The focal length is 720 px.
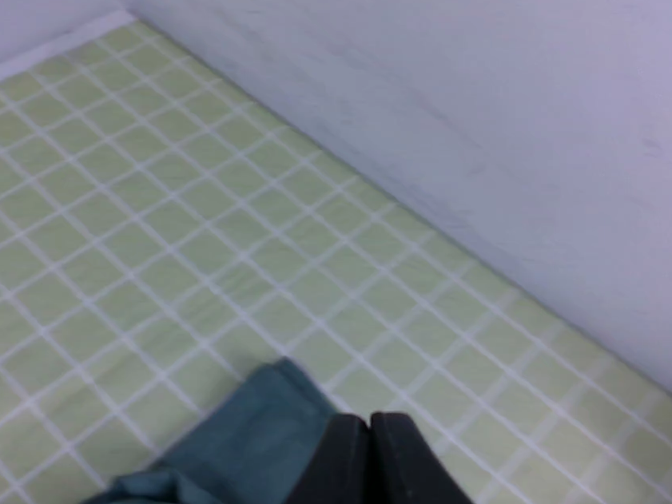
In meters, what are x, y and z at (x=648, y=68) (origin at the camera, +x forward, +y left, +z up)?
(0.437, -0.187, 0.110)

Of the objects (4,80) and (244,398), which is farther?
(4,80)

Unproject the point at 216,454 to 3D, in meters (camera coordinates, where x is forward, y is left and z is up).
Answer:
(0.518, 0.086, -0.146)

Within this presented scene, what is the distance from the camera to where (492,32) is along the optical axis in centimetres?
50.0

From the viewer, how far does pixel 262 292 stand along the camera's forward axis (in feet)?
2.047

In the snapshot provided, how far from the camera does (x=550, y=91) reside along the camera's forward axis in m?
0.494

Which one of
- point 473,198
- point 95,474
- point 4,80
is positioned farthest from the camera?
point 4,80

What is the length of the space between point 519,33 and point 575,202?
5.16 inches

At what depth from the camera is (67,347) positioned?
575mm

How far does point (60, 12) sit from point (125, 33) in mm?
71

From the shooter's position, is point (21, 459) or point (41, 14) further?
point (41, 14)

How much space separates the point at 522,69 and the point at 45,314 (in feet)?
1.361

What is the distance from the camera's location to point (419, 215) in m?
0.688

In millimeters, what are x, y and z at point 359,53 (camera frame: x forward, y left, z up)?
(608, -20, 164)

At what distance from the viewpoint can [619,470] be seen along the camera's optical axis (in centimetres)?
53.6

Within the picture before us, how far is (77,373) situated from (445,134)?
346mm

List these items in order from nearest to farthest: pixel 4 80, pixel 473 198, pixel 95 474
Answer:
pixel 95 474 → pixel 473 198 → pixel 4 80

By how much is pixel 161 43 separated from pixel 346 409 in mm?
507

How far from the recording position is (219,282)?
2.059 ft

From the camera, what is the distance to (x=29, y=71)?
792 millimetres

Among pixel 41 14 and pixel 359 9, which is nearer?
pixel 359 9

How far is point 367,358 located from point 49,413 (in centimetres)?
24.4

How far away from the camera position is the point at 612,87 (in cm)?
46.1
